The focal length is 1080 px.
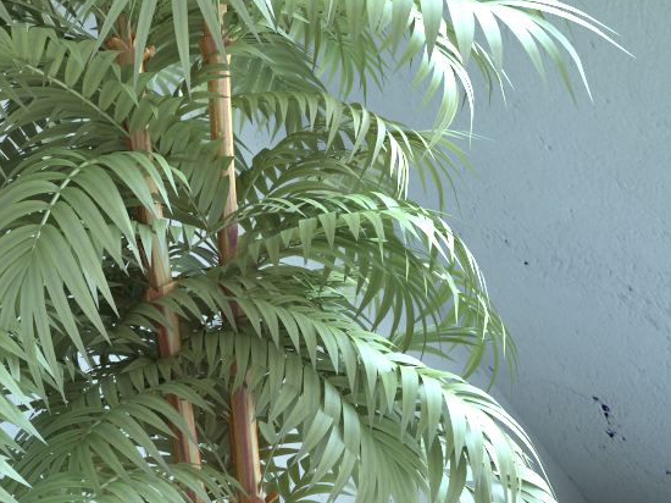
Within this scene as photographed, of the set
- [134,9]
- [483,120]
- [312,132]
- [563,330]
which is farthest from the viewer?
[563,330]

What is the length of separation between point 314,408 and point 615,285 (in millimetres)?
1510

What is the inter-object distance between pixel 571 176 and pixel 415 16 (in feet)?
4.06

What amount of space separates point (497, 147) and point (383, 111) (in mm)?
269

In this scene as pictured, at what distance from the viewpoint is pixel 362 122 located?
1.21 metres

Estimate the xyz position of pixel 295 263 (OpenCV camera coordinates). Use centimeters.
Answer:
(-10, 3, 260)

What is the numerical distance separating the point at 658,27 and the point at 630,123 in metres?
0.24

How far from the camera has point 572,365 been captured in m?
2.71

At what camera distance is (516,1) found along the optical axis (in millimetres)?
847

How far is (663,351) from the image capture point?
2.46 metres

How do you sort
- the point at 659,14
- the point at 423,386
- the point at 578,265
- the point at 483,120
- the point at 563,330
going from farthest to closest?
the point at 563,330
the point at 578,265
the point at 483,120
the point at 659,14
the point at 423,386

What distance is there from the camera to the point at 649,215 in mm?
2149

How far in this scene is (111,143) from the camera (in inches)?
43.4

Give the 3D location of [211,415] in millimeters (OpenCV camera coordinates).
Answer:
(-132, 175, 1156)

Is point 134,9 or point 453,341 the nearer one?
point 134,9

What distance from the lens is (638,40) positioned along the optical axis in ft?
6.03

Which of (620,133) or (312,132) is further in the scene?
(620,133)

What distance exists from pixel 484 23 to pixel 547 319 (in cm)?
188

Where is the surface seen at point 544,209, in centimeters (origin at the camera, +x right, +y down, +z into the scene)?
(43, -9, 231)

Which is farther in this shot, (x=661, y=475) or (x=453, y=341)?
(x=661, y=475)

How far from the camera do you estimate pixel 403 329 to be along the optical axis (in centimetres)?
280

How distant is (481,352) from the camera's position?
1.34 m

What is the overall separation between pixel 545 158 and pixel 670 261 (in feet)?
1.05
